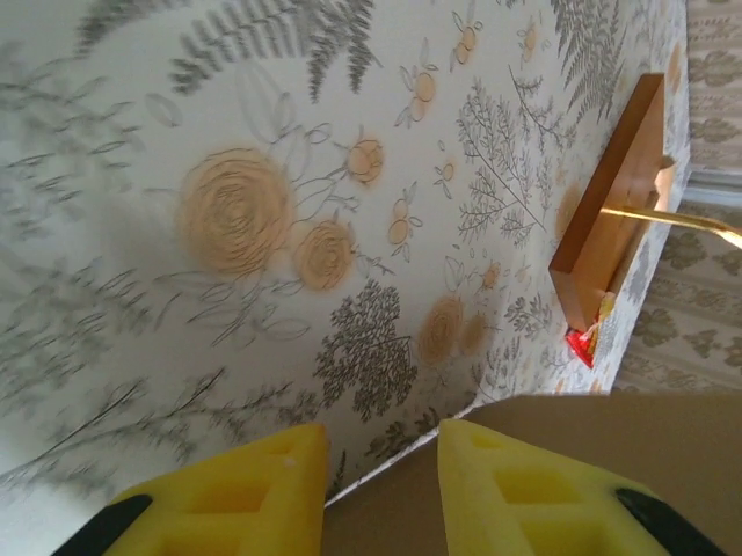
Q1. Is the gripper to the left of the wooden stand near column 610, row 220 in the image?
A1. yes

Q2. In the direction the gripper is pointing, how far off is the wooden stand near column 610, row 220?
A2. 304mm from the fingertips.

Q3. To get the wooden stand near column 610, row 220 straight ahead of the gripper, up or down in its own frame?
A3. It's down.

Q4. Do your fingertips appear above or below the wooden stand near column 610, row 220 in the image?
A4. The fingertips appear below the wooden stand near column 610, row 220 in the image.

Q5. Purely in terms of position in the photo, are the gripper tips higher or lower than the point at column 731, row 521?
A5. In the photo, the gripper tips appear higher than the point at column 731, row 521.

